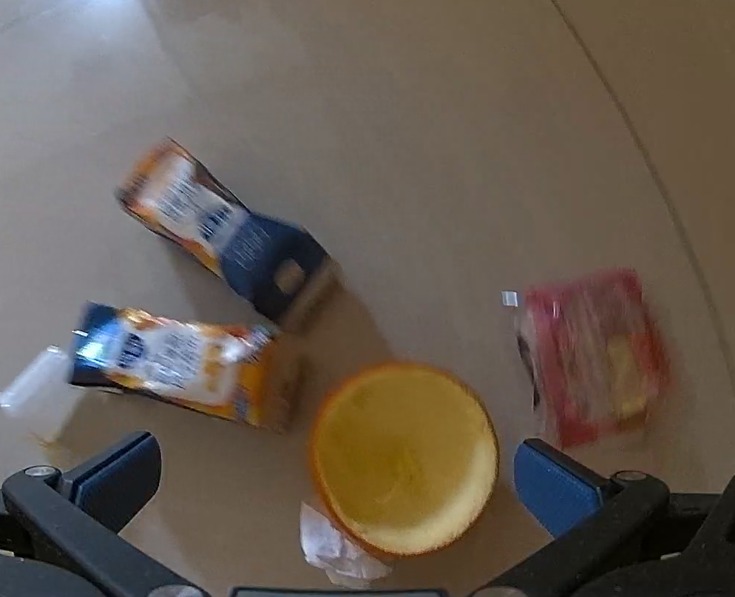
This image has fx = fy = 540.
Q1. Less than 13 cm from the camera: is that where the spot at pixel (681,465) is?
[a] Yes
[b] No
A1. b

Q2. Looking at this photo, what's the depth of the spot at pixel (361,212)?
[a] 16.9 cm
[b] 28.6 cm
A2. b

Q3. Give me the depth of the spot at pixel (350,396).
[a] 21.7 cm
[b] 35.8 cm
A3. a

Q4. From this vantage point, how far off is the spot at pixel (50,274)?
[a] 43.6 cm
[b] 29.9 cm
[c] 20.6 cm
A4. b

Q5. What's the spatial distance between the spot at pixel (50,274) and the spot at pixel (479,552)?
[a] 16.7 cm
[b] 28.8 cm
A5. b

